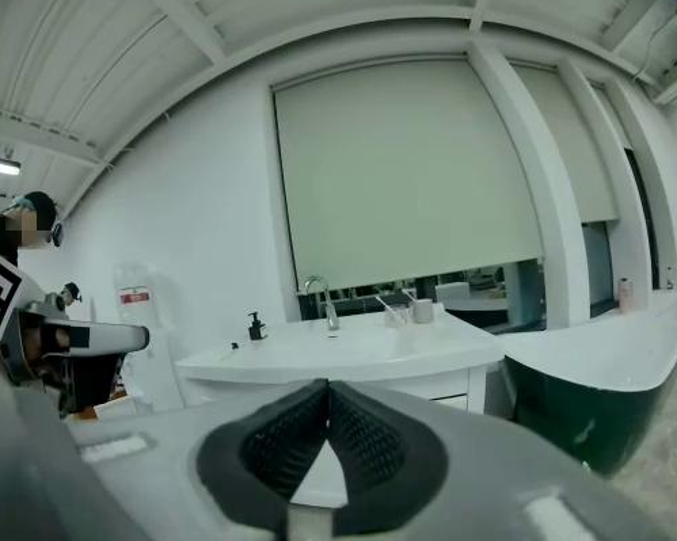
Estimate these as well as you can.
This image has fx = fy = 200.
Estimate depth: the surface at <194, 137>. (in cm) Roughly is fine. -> 124 cm or so.
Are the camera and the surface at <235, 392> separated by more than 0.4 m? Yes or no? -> Yes.
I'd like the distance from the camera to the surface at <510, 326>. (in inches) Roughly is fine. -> Maybe 52 in.
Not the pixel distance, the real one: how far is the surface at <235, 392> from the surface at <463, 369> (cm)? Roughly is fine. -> The distance is about 67 cm.
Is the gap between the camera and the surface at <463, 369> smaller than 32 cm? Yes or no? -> No.
